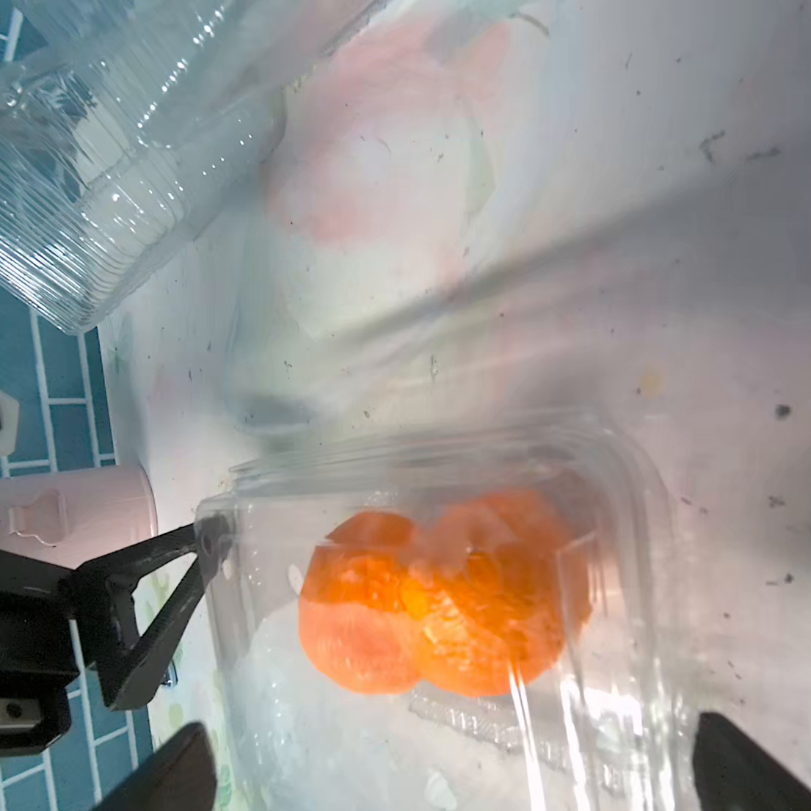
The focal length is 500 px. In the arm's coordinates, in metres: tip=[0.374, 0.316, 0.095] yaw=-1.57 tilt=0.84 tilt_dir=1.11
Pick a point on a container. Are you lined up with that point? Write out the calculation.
Container: pixel (426, 781)
Going straight down, the gripper lands at: (626, 608)
Error right in the picture ~ -0.089 m
Error up in the picture ~ -0.105 m
Picture right, in the arm's axes = (cos(yaw), sin(yaw)) = (cos(-1.57), sin(-1.57)) = (0.001, -1.000)
Picture up, in the arm's axes = (-sin(yaw), cos(yaw)) = (1.000, 0.001)
Move = error right * picture right + error up * picture up = -0.089 * (0.001, -1.000) + (-0.105) * (1.000, 0.001) = (-0.105, 0.089) m
Goal = tip + move = (0.374, 0.316) + (-0.105, 0.089) = (0.269, 0.405) m
Distance to move = sqrt((-0.105)**2 + 0.089**2) = 0.138 m
Lined up (within 0.02 m)? 0.138 >= 0.02, so no
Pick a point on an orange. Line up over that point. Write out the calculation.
Orange: pixel (338, 600)
Going straight down, the gripper lands at: (626, 608)
Error right in the picture ~ -0.075 m
Error up in the picture ~ -0.005 m
Picture right, in the arm's axes = (cos(yaw), sin(yaw)) = (cos(-1.57), sin(-1.57)) = (0.001, -1.000)
Picture up, in the arm's axes = (-sin(yaw), cos(yaw)) = (1.000, 0.001)
Move = error right * picture right + error up * picture up = -0.075 * (0.001, -1.000) + (-0.005) * (1.000, 0.001) = (-0.005, 0.075) m
Goal = tip + move = (0.374, 0.316) + (-0.005, 0.075) = (0.369, 0.391) m
Distance to move = sqrt((-0.005)**2 + 0.075**2) = 0.075 m
Lined up before moving (within 0.02 m)? 0.075 >= 0.02, so no
